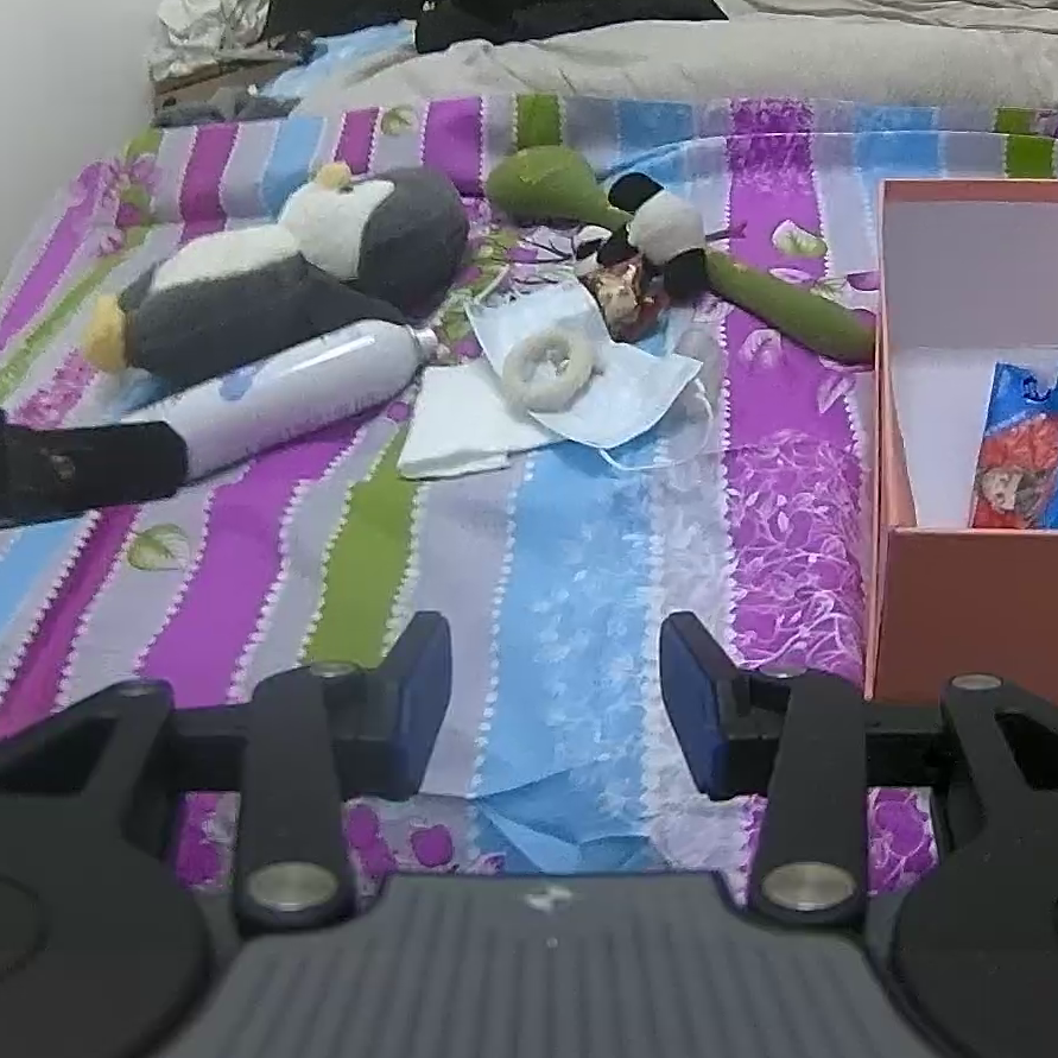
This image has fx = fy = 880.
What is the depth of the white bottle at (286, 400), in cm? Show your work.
Actual size ≈ 5.9 cm
Endpoints: (270, 359), (301, 437)
Apparent size = sqrt((301 - 270)^2 + (437 - 359)^2) = 84 px
Depth = focal length * actual size / apparent size = 880 * 5.9 / 84 = 61.8 cm
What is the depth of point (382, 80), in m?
0.982
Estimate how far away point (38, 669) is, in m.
0.452
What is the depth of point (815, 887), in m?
0.062
